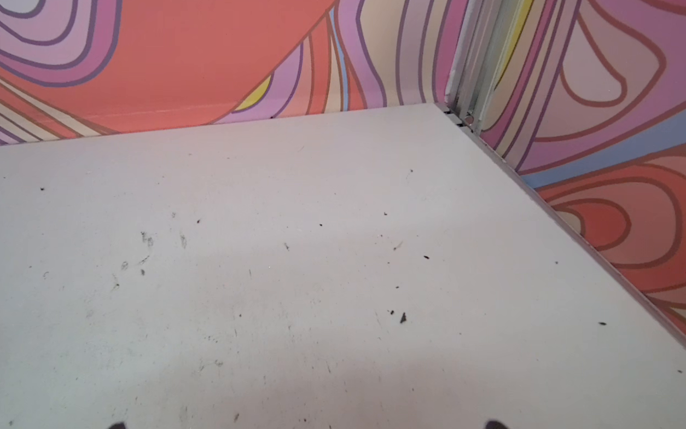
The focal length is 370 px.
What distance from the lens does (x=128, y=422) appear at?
16.3 cm

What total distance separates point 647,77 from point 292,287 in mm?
296

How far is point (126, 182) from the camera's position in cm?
29.9

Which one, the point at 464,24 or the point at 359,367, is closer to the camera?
the point at 359,367

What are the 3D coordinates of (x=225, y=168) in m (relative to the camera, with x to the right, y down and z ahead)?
(-0.107, -0.038, 0.323)

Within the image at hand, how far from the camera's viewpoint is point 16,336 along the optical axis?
7.43 inches

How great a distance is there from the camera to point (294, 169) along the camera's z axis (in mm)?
329

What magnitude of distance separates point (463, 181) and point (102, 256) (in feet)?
0.946

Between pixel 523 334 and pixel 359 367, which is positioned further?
pixel 523 334

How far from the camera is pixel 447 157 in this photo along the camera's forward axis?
0.358 meters

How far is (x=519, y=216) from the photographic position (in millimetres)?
301

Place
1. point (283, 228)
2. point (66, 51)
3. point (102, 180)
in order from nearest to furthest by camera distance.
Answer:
point (283, 228), point (102, 180), point (66, 51)

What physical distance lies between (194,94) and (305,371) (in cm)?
31.7

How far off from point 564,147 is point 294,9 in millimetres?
289

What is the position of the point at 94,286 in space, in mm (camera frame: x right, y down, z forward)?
(-160, 43, 219)

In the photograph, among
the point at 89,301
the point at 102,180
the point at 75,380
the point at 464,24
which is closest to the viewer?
the point at 75,380

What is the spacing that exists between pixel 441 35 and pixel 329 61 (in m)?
0.128

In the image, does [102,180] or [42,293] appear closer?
[42,293]

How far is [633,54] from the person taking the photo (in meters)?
0.308

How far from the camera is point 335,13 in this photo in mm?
389

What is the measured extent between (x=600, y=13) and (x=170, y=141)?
386 millimetres

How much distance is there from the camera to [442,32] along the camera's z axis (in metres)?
0.430

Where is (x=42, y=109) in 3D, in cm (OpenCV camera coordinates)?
(-31.4, -10.3, 35.6)
